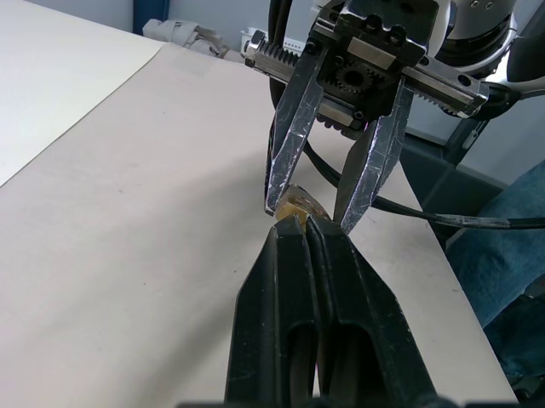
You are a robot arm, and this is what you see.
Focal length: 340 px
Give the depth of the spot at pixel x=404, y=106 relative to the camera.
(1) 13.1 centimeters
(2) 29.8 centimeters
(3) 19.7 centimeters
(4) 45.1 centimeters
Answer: (1) 13.1 centimeters
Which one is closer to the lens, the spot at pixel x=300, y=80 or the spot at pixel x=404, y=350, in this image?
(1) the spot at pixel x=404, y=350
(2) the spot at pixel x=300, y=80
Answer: (1) the spot at pixel x=404, y=350
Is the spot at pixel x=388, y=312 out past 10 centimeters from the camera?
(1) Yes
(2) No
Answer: (2) No
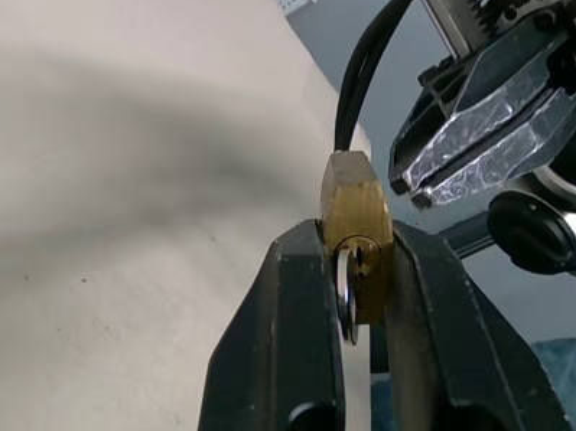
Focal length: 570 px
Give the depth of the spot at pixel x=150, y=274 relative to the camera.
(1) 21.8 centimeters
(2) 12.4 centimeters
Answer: (1) 21.8 centimeters
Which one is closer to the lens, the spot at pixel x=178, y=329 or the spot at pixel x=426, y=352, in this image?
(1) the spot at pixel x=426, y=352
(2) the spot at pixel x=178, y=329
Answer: (1) the spot at pixel x=426, y=352
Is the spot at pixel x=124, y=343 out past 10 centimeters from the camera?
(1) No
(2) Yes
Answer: (2) Yes
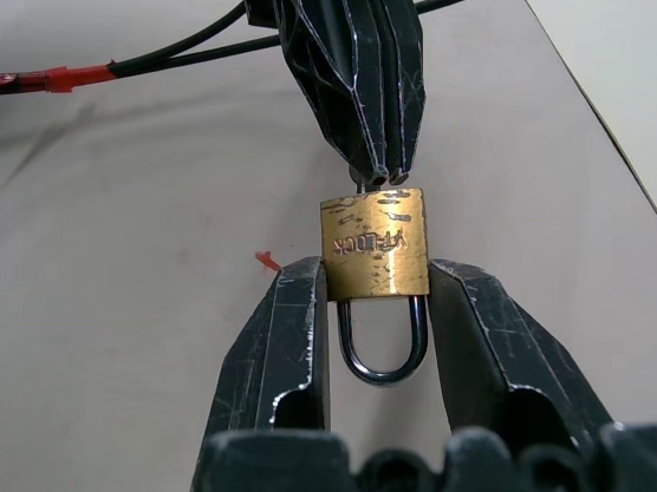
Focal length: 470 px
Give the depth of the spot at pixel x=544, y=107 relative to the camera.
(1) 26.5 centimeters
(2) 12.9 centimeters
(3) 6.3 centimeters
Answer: (1) 26.5 centimeters
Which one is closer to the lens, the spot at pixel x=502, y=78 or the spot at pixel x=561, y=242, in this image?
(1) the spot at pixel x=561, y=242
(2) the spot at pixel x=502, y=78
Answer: (1) the spot at pixel x=561, y=242
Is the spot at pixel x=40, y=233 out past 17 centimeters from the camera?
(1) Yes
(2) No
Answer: (1) Yes
